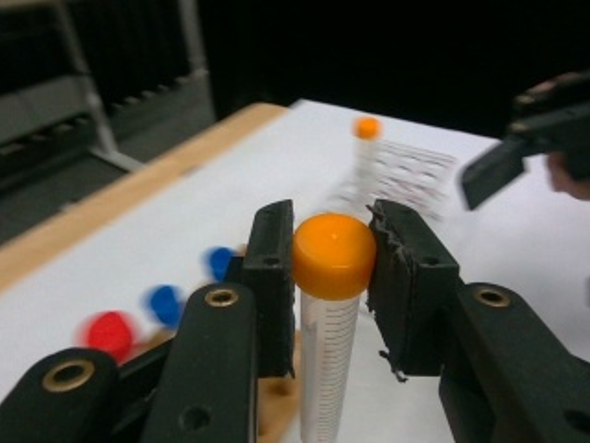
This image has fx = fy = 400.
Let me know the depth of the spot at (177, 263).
~15.1 in
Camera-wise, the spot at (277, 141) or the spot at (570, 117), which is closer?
the spot at (570, 117)
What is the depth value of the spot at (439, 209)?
~17.1 in
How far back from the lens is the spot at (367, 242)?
~3.7 in
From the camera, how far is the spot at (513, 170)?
~8.6 in
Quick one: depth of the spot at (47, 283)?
~14.5 in
